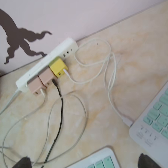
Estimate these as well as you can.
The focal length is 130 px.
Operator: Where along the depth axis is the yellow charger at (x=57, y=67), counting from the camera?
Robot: 38.3 cm
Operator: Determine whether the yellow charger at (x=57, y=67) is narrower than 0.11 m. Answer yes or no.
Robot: Yes
